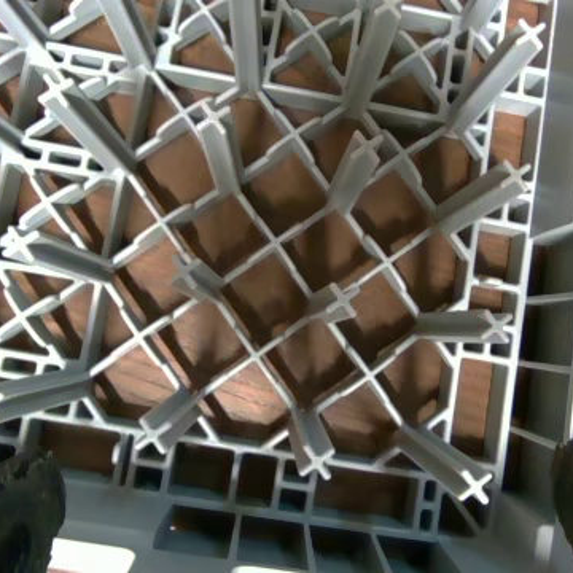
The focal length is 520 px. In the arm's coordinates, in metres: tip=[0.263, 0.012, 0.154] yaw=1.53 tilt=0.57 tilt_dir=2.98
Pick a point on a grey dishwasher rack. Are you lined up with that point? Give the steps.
Grey dishwasher rack: pixel (268, 287)
Spot straight below the gripper: (274, 393)
Error right in the picture ≈ -0.004 m
Error up in the picture ≈ 0.052 m
Picture right, in the arm's axes = (cos(yaw), sin(yaw)) = (cos(1.53), sin(1.53)) = (0.041, 0.999)
Picture up, in the arm's axes = (-sin(yaw), cos(yaw)) = (-0.999, 0.041)
Move = error right × picture right + error up × picture up = -0.004 × (0.041, 0.999) + 0.052 × (-0.999, 0.041) = (-0.052, -0.002) m
New position = tip + move = (0.263, 0.012) + (-0.052, -0.002) = (0.211, 0.010) m
Length of the move = √((-0.052)² + (-0.002)²) = 0.052 m
Lined up (within 0.02 m)? 0.052 ≥ 0.02, so no
